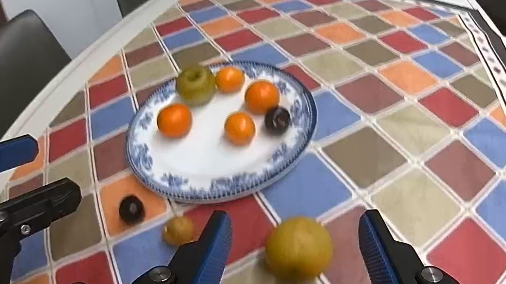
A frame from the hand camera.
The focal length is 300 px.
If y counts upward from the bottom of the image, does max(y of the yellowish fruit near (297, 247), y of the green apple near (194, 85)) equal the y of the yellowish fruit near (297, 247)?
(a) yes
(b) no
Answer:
b
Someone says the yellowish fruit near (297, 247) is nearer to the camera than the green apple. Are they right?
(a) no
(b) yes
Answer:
b
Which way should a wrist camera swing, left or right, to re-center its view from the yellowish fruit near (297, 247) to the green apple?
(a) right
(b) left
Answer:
b
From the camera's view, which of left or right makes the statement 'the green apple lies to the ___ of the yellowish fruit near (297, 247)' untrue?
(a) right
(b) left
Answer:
a
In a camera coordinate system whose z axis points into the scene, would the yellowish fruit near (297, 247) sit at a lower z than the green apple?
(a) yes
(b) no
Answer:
a
